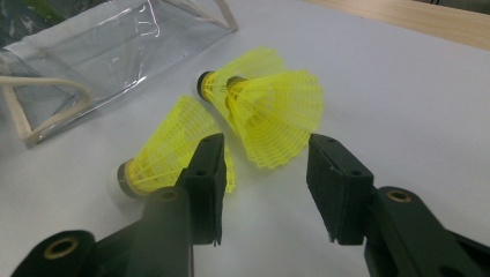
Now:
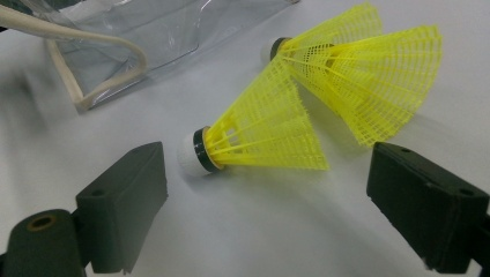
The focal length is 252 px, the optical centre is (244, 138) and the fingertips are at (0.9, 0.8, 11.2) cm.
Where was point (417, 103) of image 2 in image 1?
[315, 126]
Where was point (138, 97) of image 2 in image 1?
[84, 129]
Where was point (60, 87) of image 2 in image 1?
[10, 123]
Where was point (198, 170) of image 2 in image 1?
[125, 198]
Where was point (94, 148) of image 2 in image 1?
[38, 181]
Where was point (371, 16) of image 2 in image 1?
[272, 55]
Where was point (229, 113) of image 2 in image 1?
[146, 147]
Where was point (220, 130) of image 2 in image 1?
[138, 163]
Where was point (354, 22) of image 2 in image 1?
[260, 59]
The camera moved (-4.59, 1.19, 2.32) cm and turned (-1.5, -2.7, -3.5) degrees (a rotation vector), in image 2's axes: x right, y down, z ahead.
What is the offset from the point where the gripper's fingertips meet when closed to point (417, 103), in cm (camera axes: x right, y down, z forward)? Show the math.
In image 1: (315, 126)
Lens distortion: small
With the camera's turn undone = (315, 126) rotated by (1.5, 2.7, 3.5) degrees = (329, 124)
Parallax in x = 329 − 417 = -88 px
Pixels from centre = 329 − 244 = 85 px
Depth = (focal length × move right − pixels from centre × move ahead) / parallax = (252 × (-4.59) − 85 × 2.32) / (-88) = (-1156.68 − 197.2) / (-88) = -1353.88 / (-88) = 15.4 cm
Right of the camera ≈ 10.7 cm
Down from the camera ≈ -2.2 cm
From the fingertips = (right, down, depth) − fingertips = (10.7, -2.2, 15.4) − (0.9, 0.8, 11.2) = (9.8, -3.0, 4.2) cm
Between the fingers? no
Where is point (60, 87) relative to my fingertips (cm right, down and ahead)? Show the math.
In image 1: (10, 123)
Lens distortion: small
With the camera's turn undone = (10, 123) rotated by (1.5, 2.7, 3.5) degrees = (32, 104)
Parallax in x = 32 − 60 = -28 px
Pixels from centre = 32 − 244 = -212 px
Depth = (focal length × move right − pixels from centre × move ahead) / parallax = (252 × (-4.59) − (-212) × 2.32) / (-28) = (-1156.68 − (-491.84)) / (-28) = -664.84 / (-28) = 23.7 cm
Right of the camera ≈ -17.5 cm
Down from the camera ≈ -5.0 cm
From the fingertips = (right, down, depth) − fingertips = (-17.5, -5.0, 23.7) − (0.9, 0.8, 11.2) = (-18.4, -5.8, 12.5) cm
Between the fingers? no
